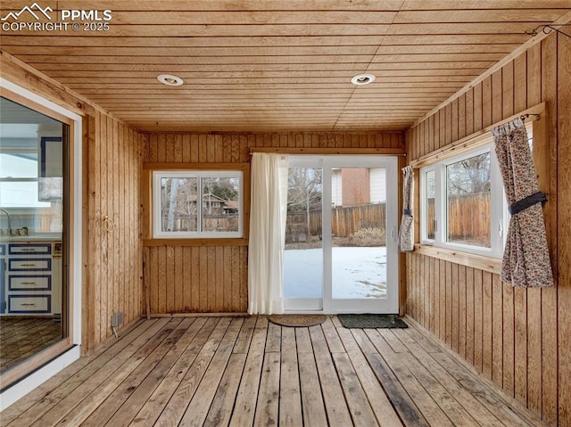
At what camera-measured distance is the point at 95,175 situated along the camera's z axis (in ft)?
8.63

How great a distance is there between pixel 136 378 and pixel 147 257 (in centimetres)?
167

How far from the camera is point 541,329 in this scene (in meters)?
1.68

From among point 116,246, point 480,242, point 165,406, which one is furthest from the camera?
point 116,246

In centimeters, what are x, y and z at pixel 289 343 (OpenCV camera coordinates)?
(4, 129, 273)

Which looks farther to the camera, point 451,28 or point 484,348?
point 484,348

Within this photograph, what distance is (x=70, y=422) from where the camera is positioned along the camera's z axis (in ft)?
5.57

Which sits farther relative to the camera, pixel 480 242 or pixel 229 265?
pixel 229 265

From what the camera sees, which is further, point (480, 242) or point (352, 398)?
point (480, 242)

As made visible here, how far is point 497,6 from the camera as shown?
1429mm

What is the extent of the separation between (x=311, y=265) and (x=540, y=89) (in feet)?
8.78

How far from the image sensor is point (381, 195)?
11.8 ft

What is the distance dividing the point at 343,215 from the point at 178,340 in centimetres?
234

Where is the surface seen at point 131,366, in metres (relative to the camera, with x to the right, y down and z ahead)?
(-1.29, 1.29, 2.33)

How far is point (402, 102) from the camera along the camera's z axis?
2.65 meters

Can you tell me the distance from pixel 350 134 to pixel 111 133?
275 cm

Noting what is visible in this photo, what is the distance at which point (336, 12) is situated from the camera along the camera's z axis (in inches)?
57.4

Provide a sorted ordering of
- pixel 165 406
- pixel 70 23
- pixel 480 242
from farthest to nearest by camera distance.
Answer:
pixel 480 242 → pixel 165 406 → pixel 70 23

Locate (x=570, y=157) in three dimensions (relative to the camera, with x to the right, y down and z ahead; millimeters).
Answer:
(1565, -309, 1521)

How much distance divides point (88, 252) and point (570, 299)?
352cm

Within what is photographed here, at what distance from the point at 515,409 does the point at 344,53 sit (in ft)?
8.45

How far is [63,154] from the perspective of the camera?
245 centimetres

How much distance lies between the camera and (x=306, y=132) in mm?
3516
